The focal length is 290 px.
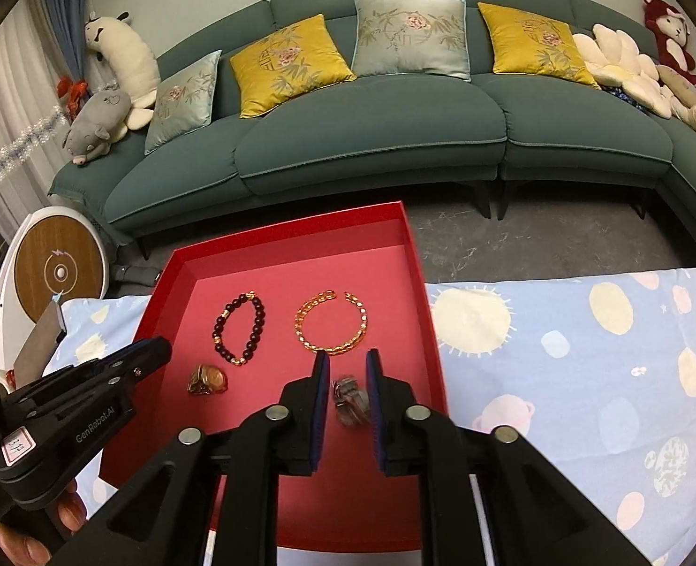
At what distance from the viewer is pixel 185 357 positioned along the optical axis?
0.234 meters

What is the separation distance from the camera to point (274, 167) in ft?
2.223

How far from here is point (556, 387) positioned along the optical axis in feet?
0.491

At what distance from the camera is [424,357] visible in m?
0.192

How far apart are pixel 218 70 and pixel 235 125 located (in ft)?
1.446

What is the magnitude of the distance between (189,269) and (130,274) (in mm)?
1058

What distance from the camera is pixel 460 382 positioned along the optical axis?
0.570ft

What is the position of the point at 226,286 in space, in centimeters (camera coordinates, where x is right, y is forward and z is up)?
(-12.6, 28.2, -0.4)

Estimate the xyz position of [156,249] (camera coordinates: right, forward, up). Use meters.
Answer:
(-0.926, 1.170, 0.162)

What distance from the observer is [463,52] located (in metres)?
0.683

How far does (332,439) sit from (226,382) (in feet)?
0.328

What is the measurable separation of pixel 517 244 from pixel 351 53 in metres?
0.881

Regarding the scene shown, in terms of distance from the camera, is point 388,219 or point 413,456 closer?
point 413,456

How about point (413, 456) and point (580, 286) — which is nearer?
point (413, 456)

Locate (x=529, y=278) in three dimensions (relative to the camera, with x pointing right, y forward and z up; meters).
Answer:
(0.476, 0.651, 0.011)

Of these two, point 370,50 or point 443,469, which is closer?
point 443,469

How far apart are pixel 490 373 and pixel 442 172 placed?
62.6cm

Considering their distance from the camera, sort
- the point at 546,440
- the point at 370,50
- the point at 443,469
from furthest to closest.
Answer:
the point at 370,50
the point at 546,440
the point at 443,469

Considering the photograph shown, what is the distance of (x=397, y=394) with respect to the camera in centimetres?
8.8

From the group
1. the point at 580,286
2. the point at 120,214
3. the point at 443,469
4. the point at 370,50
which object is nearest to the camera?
the point at 443,469

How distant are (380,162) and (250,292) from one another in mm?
506

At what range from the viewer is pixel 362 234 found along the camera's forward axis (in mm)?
259

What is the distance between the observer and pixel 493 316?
198mm
